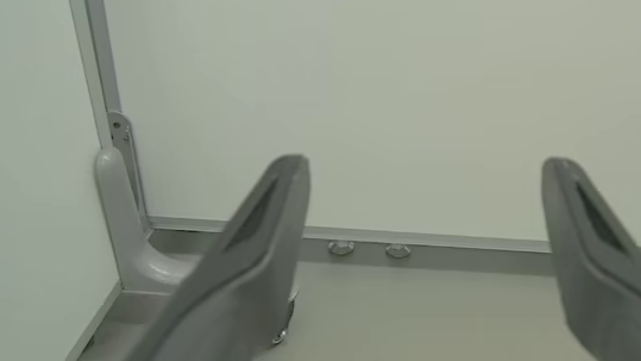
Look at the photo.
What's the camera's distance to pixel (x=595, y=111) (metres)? The depth of pixel (x=595, y=111) is 0.647 m.
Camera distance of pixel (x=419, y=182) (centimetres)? Pixel (x=419, y=182) sits 72.8 cm from the camera.
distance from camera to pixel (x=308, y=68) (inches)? Pixel (x=308, y=68) appears at a camera distance of 26.2 in.
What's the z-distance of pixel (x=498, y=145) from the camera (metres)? Pixel (x=498, y=145) lies at roughly 0.686 m from the camera.
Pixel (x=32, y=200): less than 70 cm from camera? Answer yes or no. yes
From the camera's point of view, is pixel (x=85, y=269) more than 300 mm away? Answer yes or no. yes
